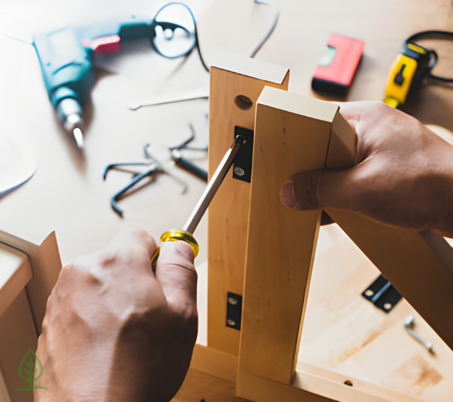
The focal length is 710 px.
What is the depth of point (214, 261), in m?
0.614
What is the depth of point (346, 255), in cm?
72.7
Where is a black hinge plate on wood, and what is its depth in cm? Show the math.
Location: (243, 155)
Edge pixels: (242, 181), (245, 128)
Size in pixels = √((245 - 242)² + (181 - 128)²) = 53 px
Real size ≈ 4.0 cm
Distance from the camera = focal length · real size / size in pixels = 710 · 4.0 / 53 = 53.6 cm
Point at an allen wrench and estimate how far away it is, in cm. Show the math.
Location: (138, 176)
Edge pixels: (104, 179), (163, 167)
Size in pixels = √((163 - 104)² + (179 - 167)²) = 60 px
Real size ≈ 7.1 cm
Distance from the camera = focal length · real size / size in pixels = 710 · 7.1 / 60 = 84.0 cm
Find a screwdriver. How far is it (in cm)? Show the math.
Location: (201, 203)
Edge pixels: (153, 266), (243, 137)
Size in pixels = √((243 - 153)² + (266 - 137)²) = 157 px
Real size ≈ 11.2 cm
Distance from the camera = focal length · real size / size in pixels = 710 · 11.2 / 157 = 50.6 cm
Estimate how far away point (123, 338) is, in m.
0.449
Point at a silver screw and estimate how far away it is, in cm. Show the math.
Location: (416, 335)
Edge pixels: (406, 319), (431, 352)
Size in pixels = √((431 - 406)² + (352 - 319)²) = 41 px
Real size ≈ 4.0 cm
Distance from the camera = focal length · real size / size in pixels = 710 · 4.0 / 41 = 69.3 cm
